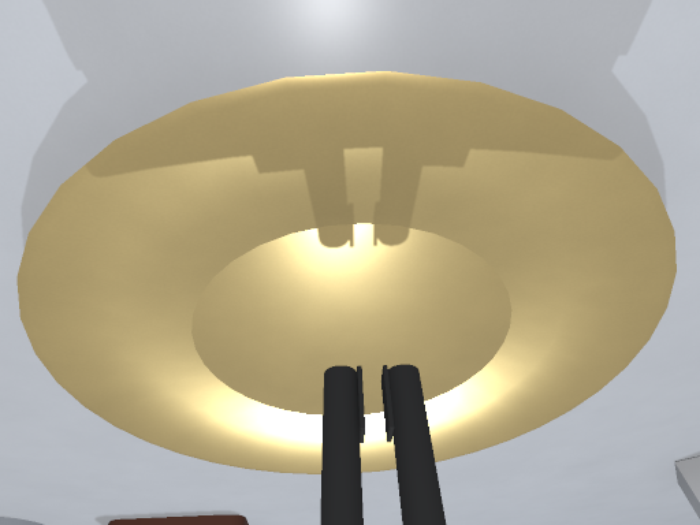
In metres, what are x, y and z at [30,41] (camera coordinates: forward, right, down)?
(0.094, -0.078, -0.054)

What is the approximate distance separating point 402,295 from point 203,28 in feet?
0.372

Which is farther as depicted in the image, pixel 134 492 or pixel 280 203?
pixel 134 492

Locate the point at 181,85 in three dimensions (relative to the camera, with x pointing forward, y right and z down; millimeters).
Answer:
(103, -45, -47)

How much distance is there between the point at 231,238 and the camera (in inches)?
5.14

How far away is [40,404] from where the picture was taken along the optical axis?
0.213m

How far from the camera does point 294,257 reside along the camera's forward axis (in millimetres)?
142

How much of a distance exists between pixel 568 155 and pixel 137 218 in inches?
4.84

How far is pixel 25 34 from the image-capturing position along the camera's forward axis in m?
0.093

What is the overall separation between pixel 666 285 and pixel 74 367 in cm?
23.4

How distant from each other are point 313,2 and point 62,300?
125 mm

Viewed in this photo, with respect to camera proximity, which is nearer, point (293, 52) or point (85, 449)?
point (293, 52)

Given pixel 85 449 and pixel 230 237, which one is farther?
pixel 85 449

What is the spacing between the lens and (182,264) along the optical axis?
13.6cm

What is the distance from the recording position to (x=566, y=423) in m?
0.269

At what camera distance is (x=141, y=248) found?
0.124m

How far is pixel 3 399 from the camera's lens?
0.208 meters
